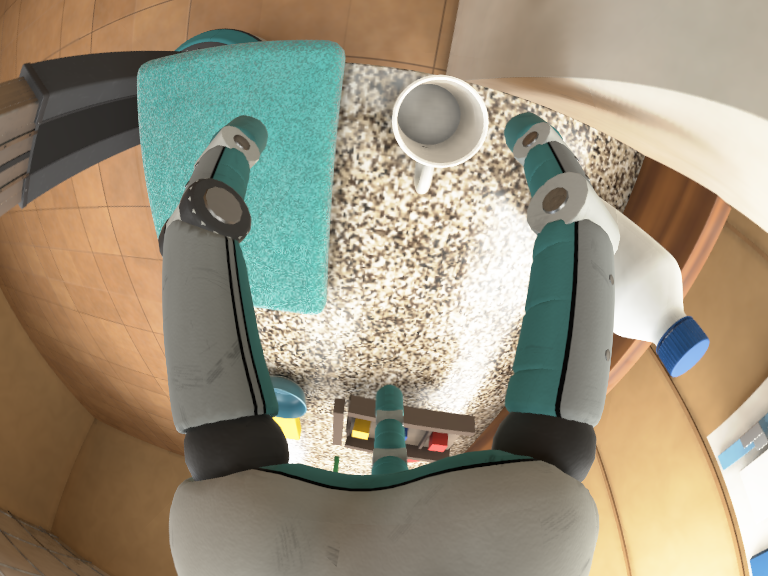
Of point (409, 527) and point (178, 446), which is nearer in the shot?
point (409, 527)

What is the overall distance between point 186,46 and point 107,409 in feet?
17.256

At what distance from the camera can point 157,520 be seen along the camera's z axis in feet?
8.926

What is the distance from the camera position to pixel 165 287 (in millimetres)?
47

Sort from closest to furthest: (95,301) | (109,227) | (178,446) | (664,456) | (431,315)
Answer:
1. (431,315)
2. (664,456)
3. (109,227)
4. (95,301)
5. (178,446)

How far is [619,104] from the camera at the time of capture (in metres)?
0.258

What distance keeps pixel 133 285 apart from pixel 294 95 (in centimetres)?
211.0

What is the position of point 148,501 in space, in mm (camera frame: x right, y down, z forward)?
(-3787, 3433, 2902)

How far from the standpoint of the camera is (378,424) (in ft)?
0.545

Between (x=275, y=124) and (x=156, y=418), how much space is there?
14.132 feet

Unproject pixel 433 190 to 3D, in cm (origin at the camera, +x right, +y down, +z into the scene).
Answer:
(5.8, -11.4, 33.7)

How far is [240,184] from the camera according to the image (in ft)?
0.228

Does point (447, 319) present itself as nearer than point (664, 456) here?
Yes

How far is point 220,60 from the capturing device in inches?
7.99

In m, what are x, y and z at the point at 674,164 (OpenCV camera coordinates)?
(0.812, -0.345, 0.509)

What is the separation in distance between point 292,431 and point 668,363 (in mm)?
718

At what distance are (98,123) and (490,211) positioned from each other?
82.5 centimetres

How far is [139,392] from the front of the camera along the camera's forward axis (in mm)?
2493

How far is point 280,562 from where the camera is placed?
24 millimetres

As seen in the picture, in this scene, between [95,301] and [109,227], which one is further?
[95,301]

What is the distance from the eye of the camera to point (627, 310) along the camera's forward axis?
184 millimetres

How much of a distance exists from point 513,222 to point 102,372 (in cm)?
416.6

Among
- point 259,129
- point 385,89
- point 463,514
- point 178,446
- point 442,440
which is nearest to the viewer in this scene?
point 463,514
